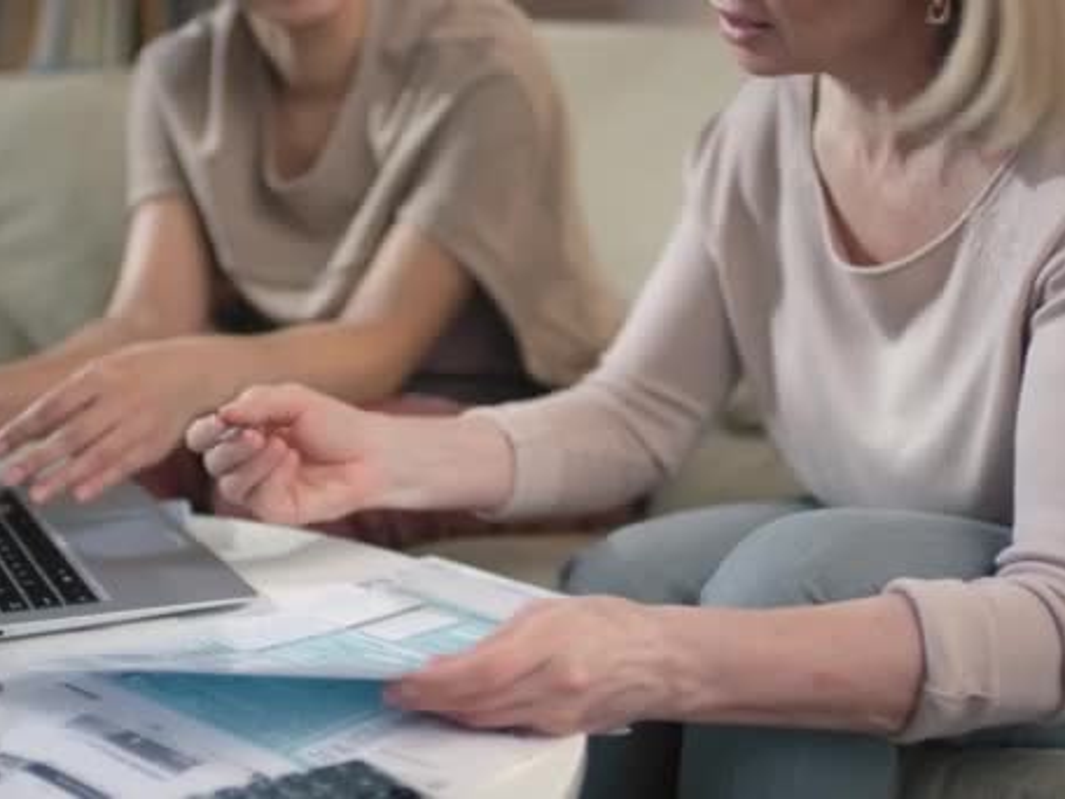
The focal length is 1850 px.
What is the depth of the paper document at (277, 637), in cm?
99.7
